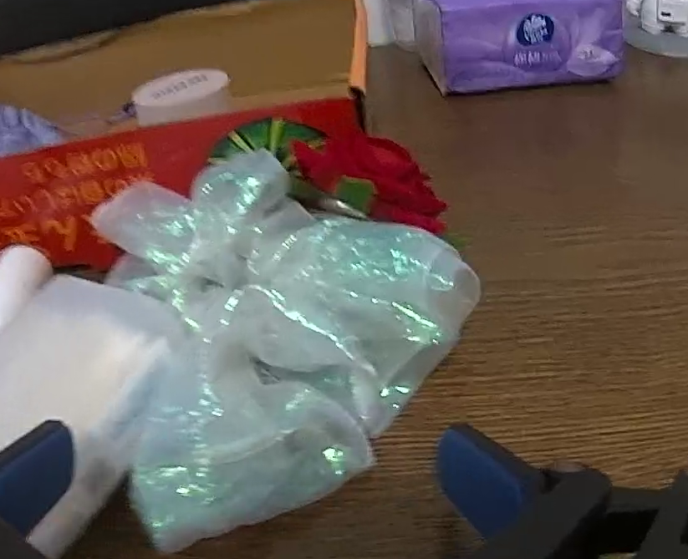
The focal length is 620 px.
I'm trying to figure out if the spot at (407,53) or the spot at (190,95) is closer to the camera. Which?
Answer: spot at (190,95)
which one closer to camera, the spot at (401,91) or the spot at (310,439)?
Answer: spot at (310,439)
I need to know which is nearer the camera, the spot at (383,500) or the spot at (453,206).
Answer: spot at (383,500)
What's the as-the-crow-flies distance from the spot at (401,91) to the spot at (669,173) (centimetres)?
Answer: 19.9
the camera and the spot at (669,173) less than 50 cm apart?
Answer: Yes
